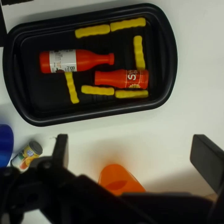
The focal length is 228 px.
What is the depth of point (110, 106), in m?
0.355
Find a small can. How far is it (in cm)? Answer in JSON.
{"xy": [24, 156], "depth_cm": 36.7}
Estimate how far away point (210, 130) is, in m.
0.391
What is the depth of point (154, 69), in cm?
35.9
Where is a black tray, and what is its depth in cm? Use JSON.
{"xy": [40, 90], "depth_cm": 36.8}
